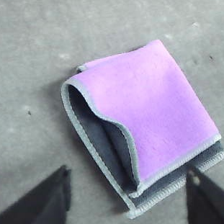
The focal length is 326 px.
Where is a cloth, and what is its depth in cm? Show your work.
Position in the image: (143, 119)
Edges: (102, 58), (181, 186)
Size in the image = √((181 − 102)² + (186 − 58)²) = 150 px
Physical size ≈ 13.5 cm
Distance from the camera = focal length × physical size / size in the image = 326 × 13.5 / 150 = 29.3 cm
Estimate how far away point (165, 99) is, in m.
0.295
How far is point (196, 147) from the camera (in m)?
0.290
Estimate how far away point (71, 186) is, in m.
0.263
